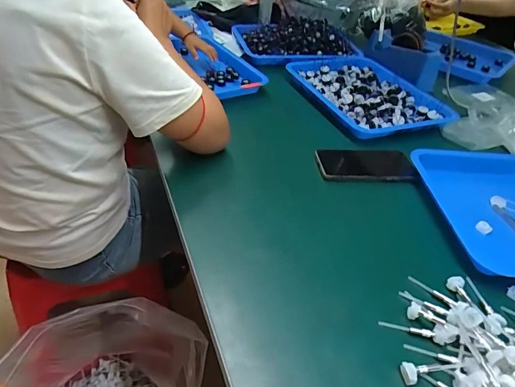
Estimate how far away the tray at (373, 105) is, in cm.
83.0
